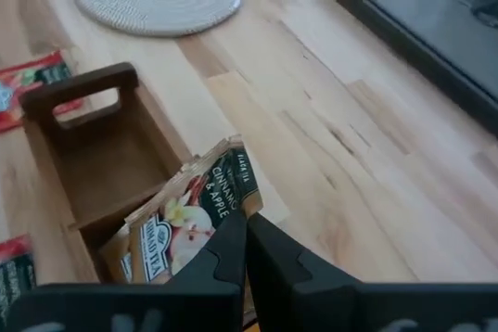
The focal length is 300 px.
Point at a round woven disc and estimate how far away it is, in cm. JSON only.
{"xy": [151, 18], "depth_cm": 30.9}
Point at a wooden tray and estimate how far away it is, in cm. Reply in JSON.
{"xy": [118, 151], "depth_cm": 22.1}
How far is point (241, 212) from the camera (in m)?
0.106
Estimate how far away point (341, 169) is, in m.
0.243
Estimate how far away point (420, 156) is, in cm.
25.9
